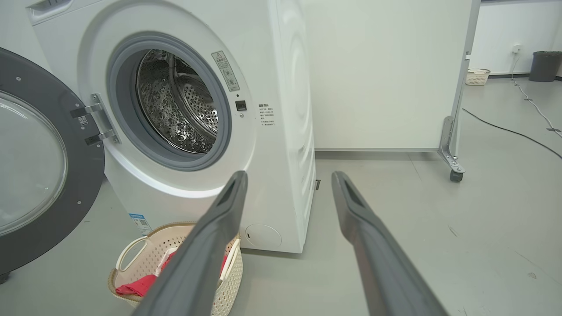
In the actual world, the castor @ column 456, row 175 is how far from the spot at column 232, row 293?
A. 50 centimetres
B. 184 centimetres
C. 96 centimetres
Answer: C
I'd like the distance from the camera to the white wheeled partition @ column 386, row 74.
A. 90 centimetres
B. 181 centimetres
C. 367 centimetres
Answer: A
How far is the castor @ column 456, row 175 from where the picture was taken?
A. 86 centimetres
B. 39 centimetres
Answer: A
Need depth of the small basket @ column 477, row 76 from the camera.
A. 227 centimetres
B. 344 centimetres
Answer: A
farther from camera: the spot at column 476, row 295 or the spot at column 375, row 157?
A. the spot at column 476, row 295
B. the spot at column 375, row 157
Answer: B
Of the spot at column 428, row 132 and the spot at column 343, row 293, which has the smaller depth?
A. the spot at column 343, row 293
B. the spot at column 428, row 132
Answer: A
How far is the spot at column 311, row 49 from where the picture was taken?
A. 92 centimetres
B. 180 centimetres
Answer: A
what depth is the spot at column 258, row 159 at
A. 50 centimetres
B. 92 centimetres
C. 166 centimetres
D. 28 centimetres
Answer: A
